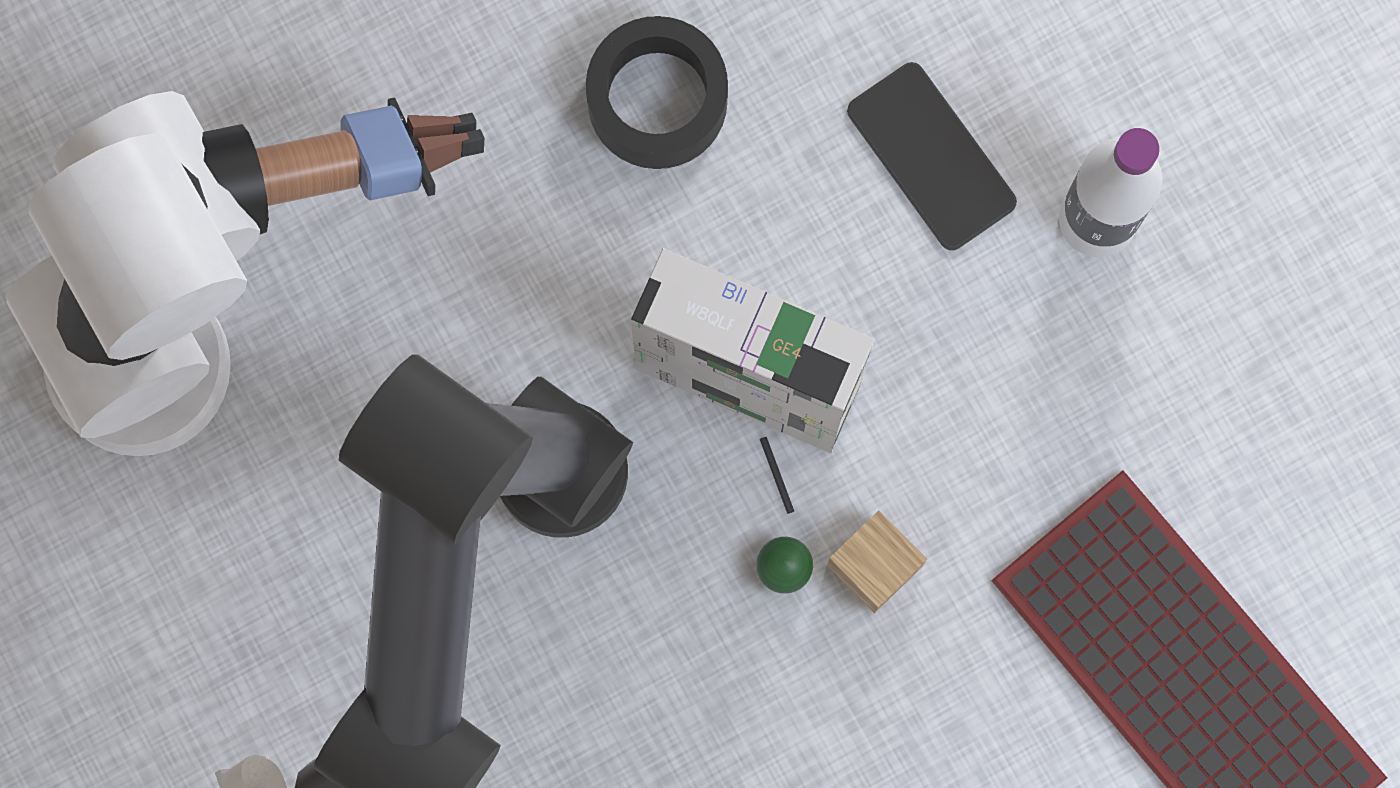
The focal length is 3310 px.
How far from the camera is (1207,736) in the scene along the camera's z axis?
246.2cm

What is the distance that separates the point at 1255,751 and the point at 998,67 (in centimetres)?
55.9

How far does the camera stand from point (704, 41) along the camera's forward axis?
2.511m

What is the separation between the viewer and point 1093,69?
8.392 feet

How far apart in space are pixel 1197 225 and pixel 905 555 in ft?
1.153

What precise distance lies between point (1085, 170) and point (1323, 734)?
18.07 inches

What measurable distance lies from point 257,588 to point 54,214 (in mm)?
421

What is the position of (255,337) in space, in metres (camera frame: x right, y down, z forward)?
(-0.339, -0.043, 2.523)

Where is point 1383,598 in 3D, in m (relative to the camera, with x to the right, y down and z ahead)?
(0.515, 0.154, 2.493)

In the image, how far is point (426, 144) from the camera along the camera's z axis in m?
2.383

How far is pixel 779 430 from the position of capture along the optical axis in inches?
98.70

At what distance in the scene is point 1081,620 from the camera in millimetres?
2475

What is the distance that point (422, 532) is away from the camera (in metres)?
1.899

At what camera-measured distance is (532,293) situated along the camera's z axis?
2529 mm
